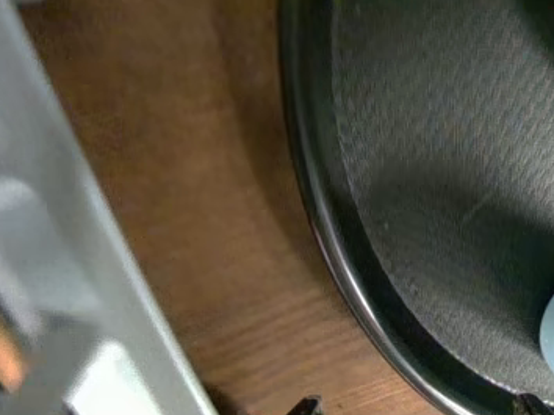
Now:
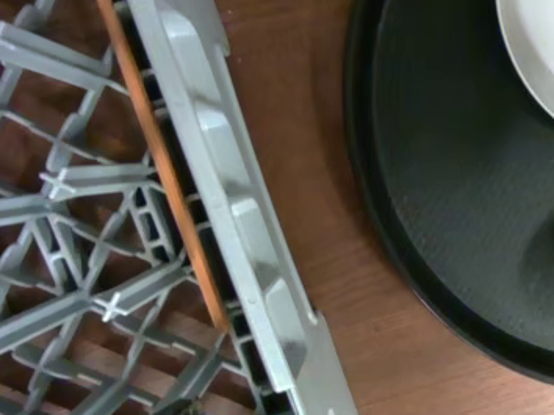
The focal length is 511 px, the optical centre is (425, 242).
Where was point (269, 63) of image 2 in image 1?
out of view
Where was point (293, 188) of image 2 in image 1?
[194, 211]
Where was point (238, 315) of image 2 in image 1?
out of view
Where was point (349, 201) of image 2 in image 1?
[294, 229]
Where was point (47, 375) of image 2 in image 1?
out of view
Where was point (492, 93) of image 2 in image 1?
[534, 52]
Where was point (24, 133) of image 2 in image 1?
out of view
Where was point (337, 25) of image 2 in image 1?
out of view
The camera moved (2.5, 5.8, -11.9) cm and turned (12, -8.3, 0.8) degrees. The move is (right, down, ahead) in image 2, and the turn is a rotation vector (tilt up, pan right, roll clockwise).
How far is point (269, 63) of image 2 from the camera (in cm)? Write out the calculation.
Same point in image 1: out of view, so can't triangulate
Depth by eye ~ 28.4 cm
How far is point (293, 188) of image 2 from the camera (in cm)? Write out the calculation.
Same point in image 1: (194, 211)
Lens distortion: small
Without the rotation = (194, 211) rotated by (-12, 8.3, -0.8) degrees = (277, 320)
Disparity in y = 320 - 188 = 132 px
Pixels from centre = 320 - 242 = 78 px
Depth = (focal length * move down - pixels from centre * move ahead) / disparity = (511 * 5.8 - 78 * (-11.9)) / 132 = (2963.8 - (-928.2)) / 132 = 3892 / 132 = 29.5 cm
